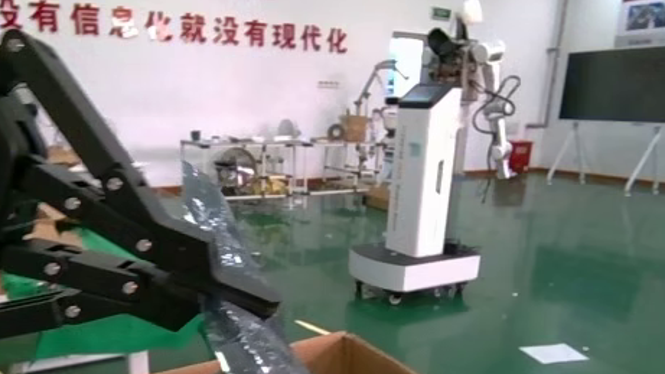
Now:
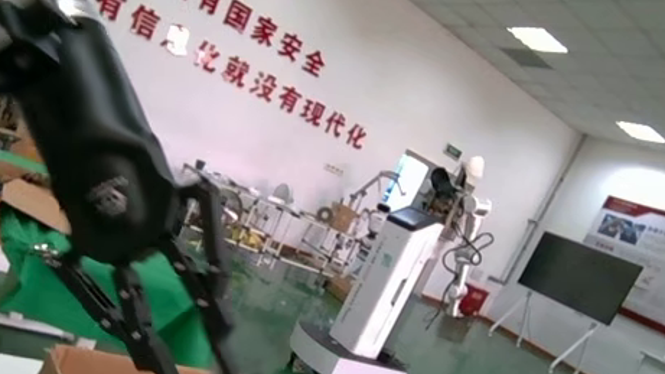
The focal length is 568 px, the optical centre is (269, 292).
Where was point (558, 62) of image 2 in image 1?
out of view
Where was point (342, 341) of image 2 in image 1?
[402, 249]
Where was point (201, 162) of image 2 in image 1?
[196, 132]
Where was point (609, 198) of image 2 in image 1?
out of view
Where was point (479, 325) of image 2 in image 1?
[535, 178]
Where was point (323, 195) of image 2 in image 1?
[328, 114]
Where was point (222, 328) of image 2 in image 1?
moved
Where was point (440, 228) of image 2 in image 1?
[459, 93]
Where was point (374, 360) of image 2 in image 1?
[441, 255]
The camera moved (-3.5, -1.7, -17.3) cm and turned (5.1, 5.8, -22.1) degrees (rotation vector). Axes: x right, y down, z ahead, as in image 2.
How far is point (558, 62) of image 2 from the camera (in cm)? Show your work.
In image 1: out of view, so can't triangulate
Depth ≈ 603.1 cm
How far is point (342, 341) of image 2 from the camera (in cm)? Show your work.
In image 1: (402, 249)
Lens distortion: small
With the camera's turn undone = (402, 249) rotated by (-5.1, -5.8, 22.1) degrees = (341, 340)
Shift in x = 341 − 342 = -1 px, too small to triangulate
Depth ≈ 346.5 cm
